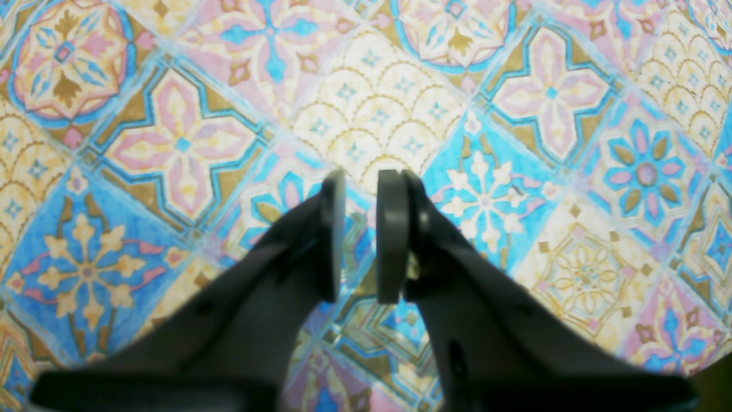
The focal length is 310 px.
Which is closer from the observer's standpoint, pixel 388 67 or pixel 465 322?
pixel 465 322

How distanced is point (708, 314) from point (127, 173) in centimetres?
40.5

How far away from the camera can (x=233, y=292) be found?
0.06m

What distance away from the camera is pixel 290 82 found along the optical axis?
0.20 m

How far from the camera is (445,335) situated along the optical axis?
0.08m

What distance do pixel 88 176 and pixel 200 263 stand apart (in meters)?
0.08

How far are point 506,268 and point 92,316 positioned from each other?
259mm

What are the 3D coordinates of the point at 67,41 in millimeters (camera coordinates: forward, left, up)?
(185, 185, 102)

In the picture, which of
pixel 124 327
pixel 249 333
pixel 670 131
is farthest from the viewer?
pixel 670 131

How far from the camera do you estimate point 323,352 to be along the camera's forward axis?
19.5cm

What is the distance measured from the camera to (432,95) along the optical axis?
0.21 meters

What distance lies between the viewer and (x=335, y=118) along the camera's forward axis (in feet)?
0.66

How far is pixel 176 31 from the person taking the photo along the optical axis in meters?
0.19

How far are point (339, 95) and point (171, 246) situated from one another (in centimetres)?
14.0

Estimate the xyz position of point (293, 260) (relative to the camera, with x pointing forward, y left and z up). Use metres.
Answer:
(0.079, 0.020, -0.013)

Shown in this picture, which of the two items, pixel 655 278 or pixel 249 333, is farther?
pixel 655 278

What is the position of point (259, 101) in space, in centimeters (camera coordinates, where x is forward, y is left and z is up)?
(19.6, 7.1, 6.8)

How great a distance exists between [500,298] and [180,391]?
0.188 feet

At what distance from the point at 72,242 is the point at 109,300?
4.0 cm

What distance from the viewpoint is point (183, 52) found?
19.2cm

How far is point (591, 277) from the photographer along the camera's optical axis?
0.21 meters

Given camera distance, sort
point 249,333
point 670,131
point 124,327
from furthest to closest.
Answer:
point 670,131 → point 124,327 → point 249,333

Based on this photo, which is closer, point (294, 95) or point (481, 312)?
point (481, 312)
